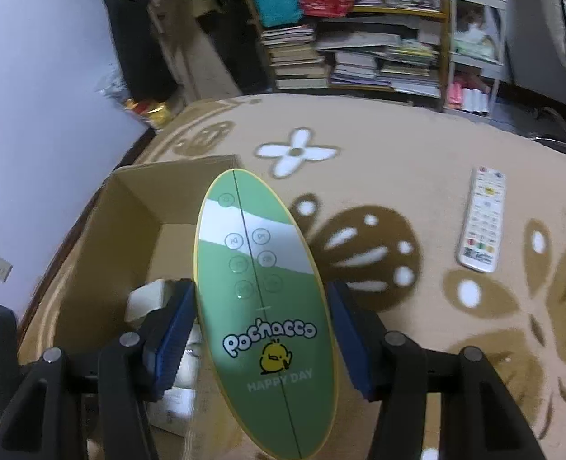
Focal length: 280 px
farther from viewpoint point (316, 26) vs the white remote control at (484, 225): Point (316, 26).
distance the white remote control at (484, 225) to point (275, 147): 28.5 cm.
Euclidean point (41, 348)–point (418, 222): 56.0 cm.
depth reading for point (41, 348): 28.9 cm.
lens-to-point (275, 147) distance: 37.8 cm.
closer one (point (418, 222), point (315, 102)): Point (418, 222).
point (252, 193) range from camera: 13.4 cm.
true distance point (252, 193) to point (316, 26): 100.4 cm.
